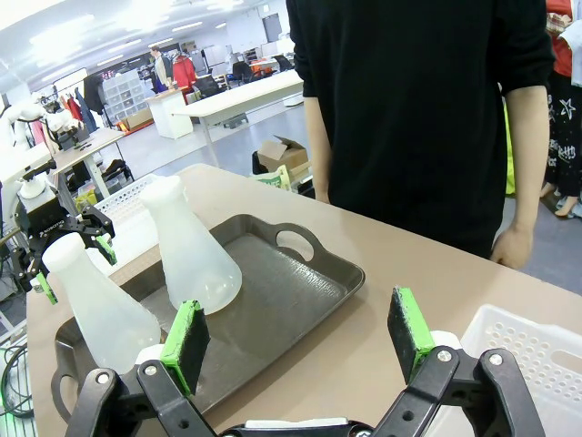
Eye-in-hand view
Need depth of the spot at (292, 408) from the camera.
about 0.283 metres
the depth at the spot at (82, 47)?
about 4.271 metres
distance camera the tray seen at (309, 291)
about 0.406 metres
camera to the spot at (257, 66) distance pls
about 5.752 metres
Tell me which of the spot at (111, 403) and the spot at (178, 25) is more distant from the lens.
the spot at (178, 25)
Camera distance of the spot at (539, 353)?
about 0.208 metres
